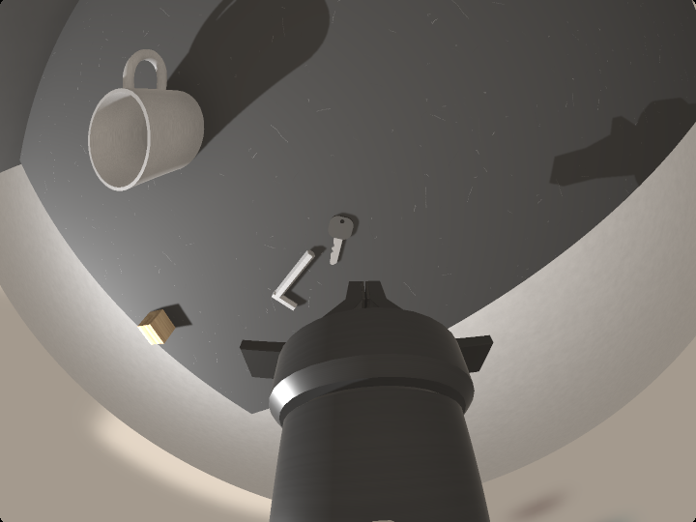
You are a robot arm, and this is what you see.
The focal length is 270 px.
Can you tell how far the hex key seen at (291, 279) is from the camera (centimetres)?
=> It's about 27 centimetres away.
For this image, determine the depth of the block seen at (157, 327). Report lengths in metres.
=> 0.29 metres.
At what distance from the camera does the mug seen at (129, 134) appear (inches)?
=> Maybe 7 inches.
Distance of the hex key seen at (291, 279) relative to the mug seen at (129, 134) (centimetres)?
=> Straight line: 23 centimetres.
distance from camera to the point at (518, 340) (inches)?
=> Somewhere near 47 inches.
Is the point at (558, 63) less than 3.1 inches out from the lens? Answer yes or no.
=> no
